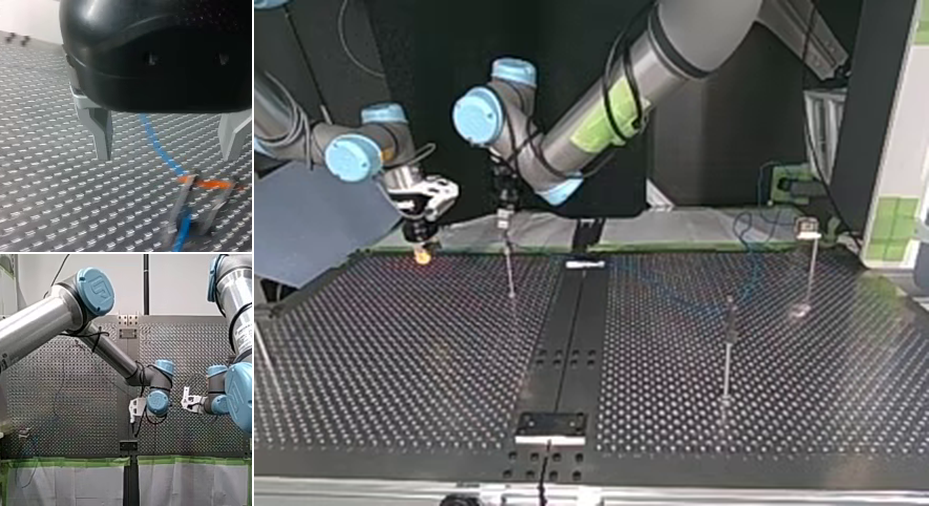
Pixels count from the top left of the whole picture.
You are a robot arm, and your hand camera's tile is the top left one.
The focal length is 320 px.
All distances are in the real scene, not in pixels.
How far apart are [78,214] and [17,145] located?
134 mm

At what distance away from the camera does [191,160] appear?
47.3 centimetres

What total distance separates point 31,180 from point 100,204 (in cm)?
8.4

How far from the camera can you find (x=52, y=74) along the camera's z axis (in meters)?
0.601

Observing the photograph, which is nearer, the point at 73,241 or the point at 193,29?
the point at 193,29

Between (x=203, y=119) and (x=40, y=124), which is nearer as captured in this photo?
(x=40, y=124)

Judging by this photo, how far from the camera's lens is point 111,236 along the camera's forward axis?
33.2 cm

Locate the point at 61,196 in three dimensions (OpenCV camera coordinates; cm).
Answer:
(-7.3, 8.0, 36.3)

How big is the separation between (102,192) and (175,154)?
0.145 meters

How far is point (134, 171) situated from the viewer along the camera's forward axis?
424 millimetres

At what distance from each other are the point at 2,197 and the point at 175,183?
212 mm

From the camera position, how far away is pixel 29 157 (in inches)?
15.93

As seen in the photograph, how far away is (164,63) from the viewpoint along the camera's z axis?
8.6 centimetres

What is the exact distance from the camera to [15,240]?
0.308 metres

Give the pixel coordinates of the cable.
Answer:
(156, 144)

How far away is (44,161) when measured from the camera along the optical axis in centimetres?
40.8

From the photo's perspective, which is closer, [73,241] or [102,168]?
[73,241]

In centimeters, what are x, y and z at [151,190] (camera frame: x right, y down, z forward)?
(3.3, 8.2, 40.3)
